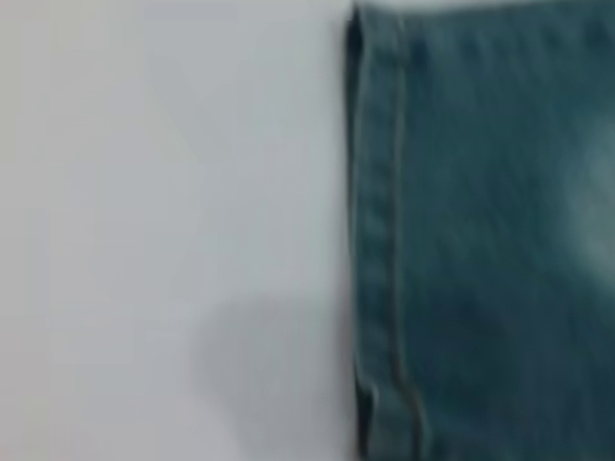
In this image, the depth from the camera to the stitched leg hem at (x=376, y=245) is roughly 325 millimetres.
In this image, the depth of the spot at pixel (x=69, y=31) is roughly 390 millimetres.
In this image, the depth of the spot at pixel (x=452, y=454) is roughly 287 millimetres.
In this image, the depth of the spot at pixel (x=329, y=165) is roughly 348 millimetres.
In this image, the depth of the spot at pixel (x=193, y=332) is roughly 311 millimetres.
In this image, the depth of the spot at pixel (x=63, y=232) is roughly 334 millimetres.
